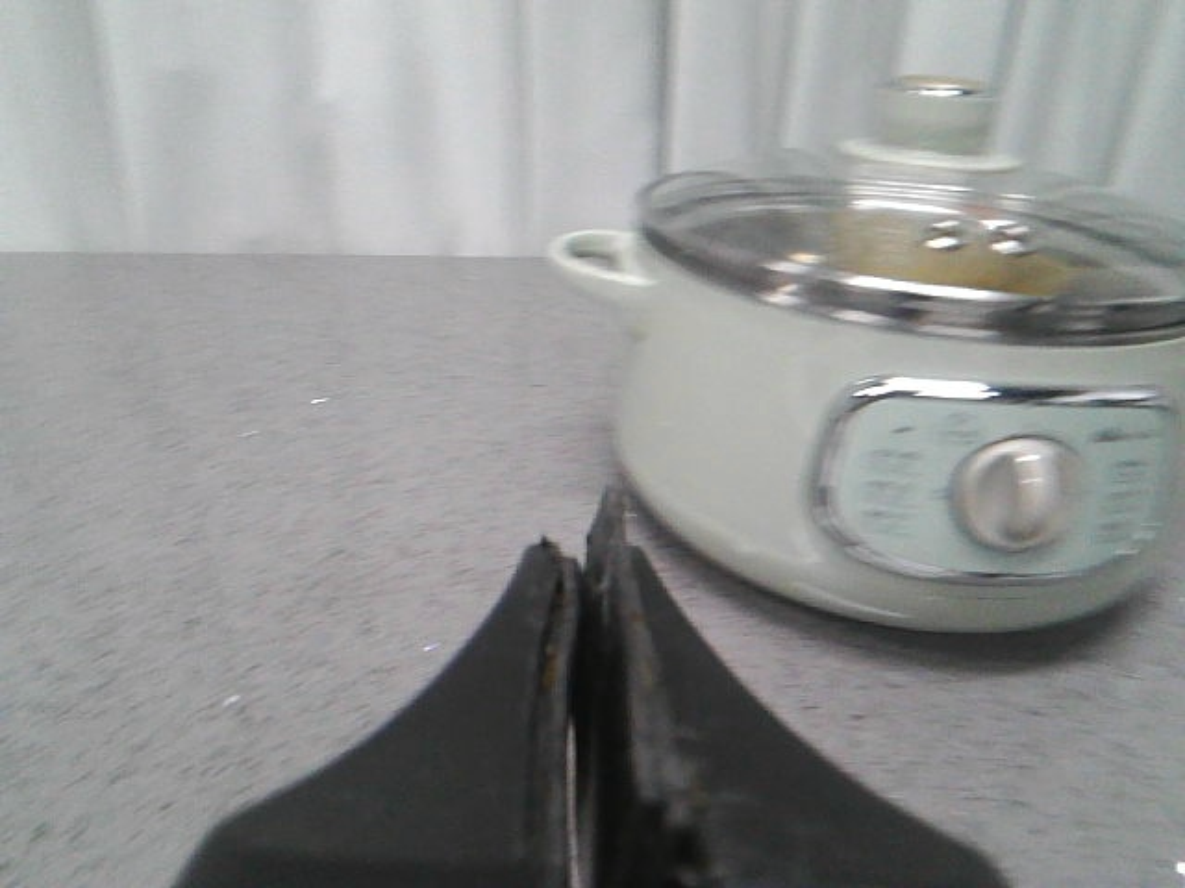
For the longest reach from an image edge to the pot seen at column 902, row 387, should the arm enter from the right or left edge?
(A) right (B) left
B
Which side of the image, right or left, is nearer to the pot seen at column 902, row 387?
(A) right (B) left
A
